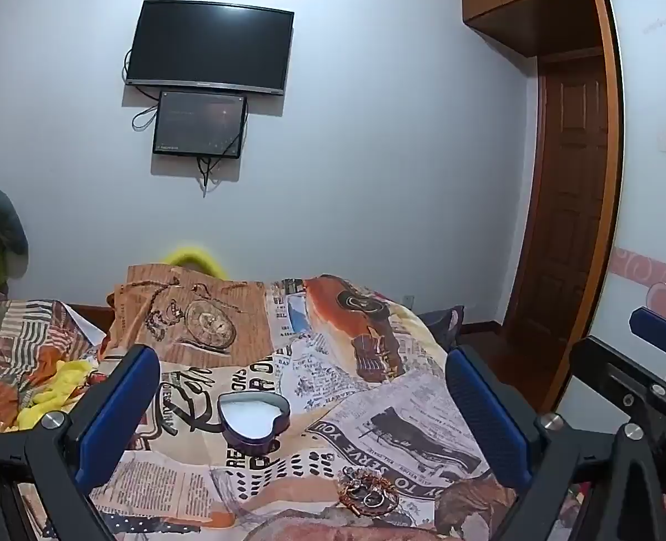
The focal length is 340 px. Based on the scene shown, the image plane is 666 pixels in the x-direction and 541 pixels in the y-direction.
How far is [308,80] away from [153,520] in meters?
1.689

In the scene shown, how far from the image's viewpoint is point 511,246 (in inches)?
86.89

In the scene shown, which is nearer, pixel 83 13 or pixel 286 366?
pixel 286 366

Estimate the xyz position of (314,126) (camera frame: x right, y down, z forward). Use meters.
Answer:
(-0.080, -0.692, 1.538)

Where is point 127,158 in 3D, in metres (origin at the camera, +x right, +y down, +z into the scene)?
(-0.927, -0.503, 1.285)

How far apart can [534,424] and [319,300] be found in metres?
0.918

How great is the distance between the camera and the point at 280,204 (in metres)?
1.598

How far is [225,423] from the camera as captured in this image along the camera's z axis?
15.49 inches

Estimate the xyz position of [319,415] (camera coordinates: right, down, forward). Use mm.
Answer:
(-17, 208, 459)

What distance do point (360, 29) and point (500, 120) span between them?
108.7 centimetres

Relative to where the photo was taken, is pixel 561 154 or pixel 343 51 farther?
pixel 561 154

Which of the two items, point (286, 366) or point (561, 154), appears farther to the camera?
point (561, 154)

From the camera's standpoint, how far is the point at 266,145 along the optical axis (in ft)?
4.893

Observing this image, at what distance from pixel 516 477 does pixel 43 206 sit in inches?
72.59

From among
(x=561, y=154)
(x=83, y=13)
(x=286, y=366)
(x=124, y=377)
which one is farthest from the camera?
(x=561, y=154)

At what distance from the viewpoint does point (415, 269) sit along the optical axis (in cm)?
197.6

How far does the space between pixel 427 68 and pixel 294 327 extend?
1.618 meters

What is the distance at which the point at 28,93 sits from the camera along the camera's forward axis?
3.202 feet

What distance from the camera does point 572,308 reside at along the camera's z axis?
1.653 meters

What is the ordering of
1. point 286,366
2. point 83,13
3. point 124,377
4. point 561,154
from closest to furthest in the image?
1. point 124,377
2. point 286,366
3. point 83,13
4. point 561,154

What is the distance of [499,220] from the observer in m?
2.104

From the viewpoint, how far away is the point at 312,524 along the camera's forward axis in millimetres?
254

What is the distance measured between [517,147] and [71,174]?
2658 millimetres
